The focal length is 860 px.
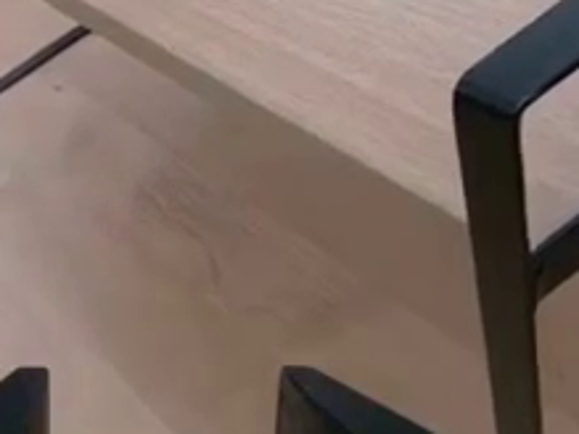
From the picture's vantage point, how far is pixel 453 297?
0.326 m

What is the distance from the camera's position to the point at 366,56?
19.0cm

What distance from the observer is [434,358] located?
30.9 centimetres

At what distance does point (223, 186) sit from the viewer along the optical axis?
397 millimetres

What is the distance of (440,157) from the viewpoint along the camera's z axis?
0.163m

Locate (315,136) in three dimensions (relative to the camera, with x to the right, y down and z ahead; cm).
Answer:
(0.4, -1.6, 17.6)

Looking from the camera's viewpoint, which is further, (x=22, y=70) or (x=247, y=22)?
(x=22, y=70)

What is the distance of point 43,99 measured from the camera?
1.597 ft

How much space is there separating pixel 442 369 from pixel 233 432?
7.3 centimetres

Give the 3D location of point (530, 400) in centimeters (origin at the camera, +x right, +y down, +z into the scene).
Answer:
(4.2, 3.3, 16.7)

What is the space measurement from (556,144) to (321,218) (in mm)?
212

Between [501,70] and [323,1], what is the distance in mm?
93

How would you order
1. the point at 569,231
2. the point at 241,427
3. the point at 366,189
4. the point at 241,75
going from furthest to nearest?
the point at 241,427, the point at 241,75, the point at 366,189, the point at 569,231

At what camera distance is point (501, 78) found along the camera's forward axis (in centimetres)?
12.3

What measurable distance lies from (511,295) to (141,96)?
0.345 m

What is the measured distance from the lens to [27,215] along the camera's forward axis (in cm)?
41.5

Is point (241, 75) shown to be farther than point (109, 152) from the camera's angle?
No

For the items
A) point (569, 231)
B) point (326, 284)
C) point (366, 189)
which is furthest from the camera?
point (326, 284)

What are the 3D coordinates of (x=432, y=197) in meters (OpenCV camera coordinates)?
(0.023, -0.003, 0.156)

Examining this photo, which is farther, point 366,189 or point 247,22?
point 247,22

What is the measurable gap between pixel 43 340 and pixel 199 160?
4.60 inches

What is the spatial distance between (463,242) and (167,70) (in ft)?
0.321

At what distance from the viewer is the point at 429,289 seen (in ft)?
1.084
